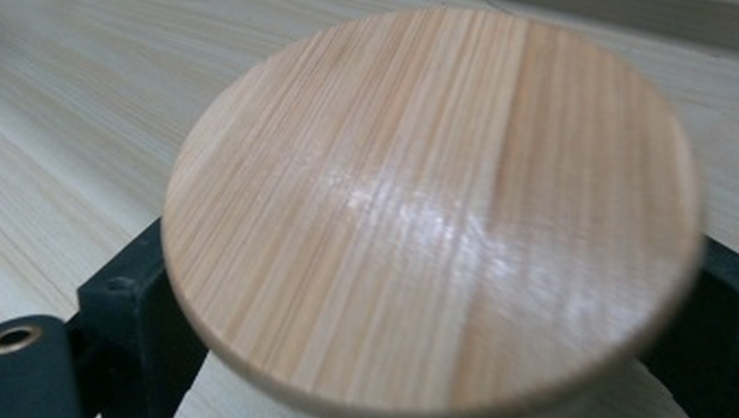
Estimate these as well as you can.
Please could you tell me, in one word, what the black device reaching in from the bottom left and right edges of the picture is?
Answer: Gripper
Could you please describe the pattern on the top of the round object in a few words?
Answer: Straight, striped wood grain
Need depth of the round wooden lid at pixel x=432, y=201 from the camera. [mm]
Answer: From where the picture was taken, the round wooden lid at pixel x=432, y=201 is about 56 millimetres away.
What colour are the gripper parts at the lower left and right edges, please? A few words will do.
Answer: Black
